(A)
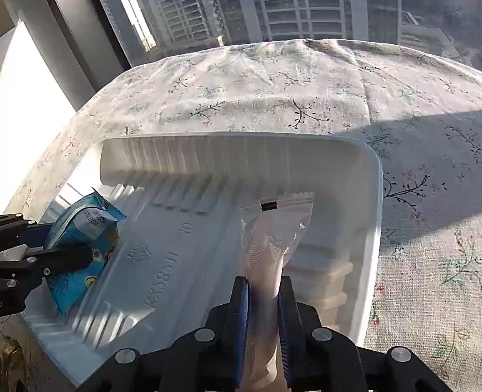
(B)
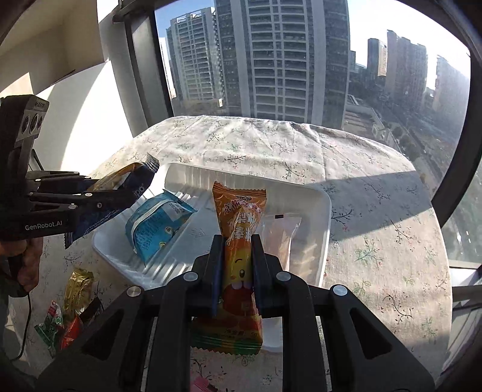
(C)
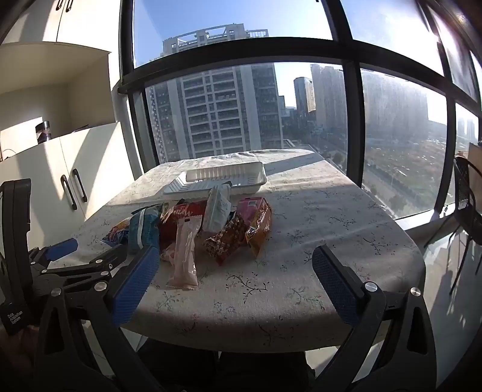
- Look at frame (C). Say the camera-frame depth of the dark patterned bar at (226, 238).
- 262 millimeters
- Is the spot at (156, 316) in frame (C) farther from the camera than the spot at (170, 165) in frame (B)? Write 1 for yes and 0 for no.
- 0
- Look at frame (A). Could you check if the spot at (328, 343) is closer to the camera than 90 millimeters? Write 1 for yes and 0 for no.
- 1
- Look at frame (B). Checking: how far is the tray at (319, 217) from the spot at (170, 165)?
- 250 millimeters
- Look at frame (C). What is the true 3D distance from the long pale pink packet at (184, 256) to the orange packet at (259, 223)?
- 123 millimeters
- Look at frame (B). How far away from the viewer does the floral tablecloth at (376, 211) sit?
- 223 millimeters
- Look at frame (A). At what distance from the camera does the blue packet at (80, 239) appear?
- 158 millimeters
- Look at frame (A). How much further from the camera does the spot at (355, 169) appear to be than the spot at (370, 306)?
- 52 millimeters
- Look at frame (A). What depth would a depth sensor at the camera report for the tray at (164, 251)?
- 173 millimeters
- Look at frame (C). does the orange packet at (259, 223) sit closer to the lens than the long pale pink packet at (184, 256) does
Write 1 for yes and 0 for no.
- 0
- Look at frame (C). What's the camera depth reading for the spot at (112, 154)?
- 706 millimeters
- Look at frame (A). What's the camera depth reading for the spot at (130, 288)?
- 160 millimeters
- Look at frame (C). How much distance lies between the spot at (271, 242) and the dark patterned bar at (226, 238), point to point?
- 75 millimeters
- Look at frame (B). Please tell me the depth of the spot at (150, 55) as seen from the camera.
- 476 millimeters
